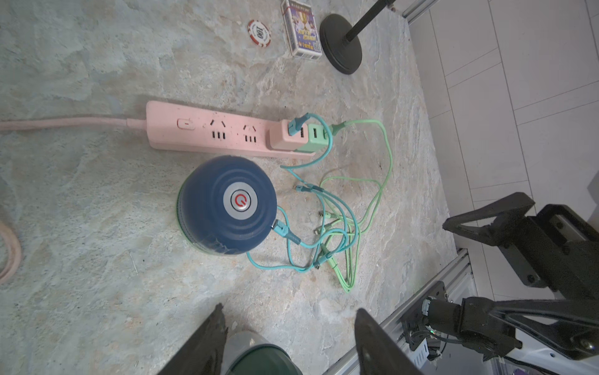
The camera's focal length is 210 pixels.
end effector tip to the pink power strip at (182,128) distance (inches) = 8.7
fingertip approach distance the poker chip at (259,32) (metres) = 0.349
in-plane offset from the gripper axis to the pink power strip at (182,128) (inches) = 4.8 left; 1.8 up
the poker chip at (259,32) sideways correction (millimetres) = 50 left
